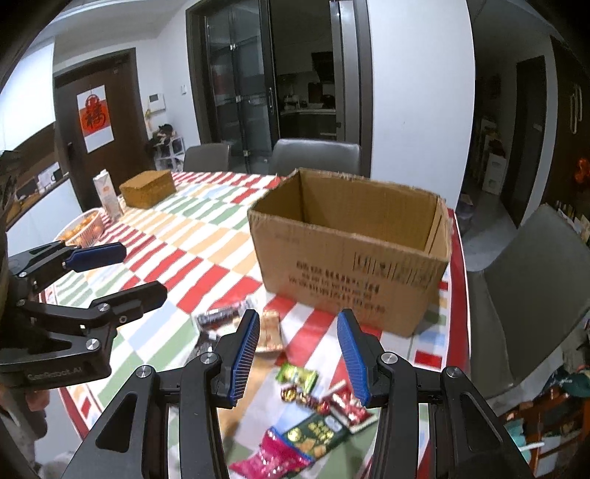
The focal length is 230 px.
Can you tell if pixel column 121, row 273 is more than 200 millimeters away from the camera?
Yes

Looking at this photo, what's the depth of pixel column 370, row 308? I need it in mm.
263 millimeters

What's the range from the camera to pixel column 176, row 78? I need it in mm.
1457 millimeters

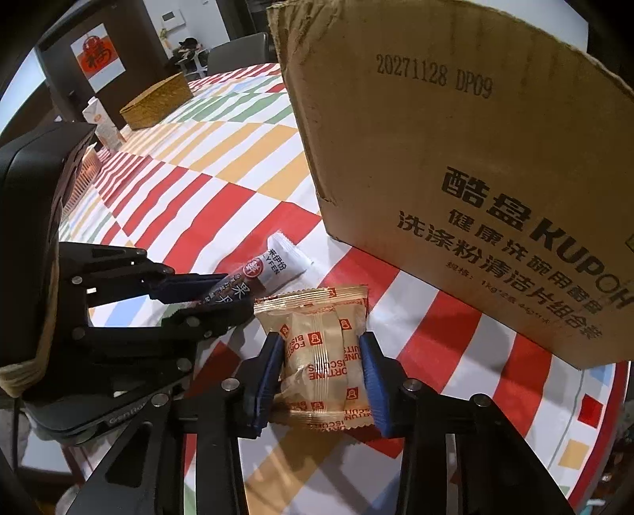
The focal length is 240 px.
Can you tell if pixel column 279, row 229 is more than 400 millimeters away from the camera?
No

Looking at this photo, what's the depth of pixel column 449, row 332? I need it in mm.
129 millimeters

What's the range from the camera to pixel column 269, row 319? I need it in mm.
128 millimeters

